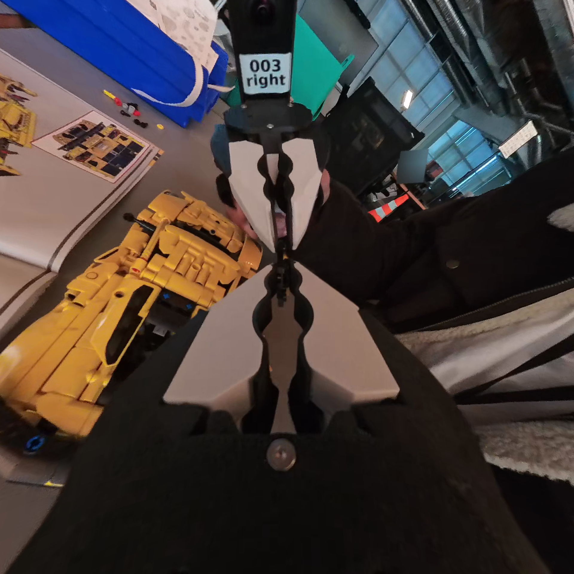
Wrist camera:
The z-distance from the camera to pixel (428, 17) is 438 centimetres.
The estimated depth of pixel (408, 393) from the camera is 7 centimetres.
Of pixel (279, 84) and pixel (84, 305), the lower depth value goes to pixel (84, 305).
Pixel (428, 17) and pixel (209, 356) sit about 704 centimetres from each other.
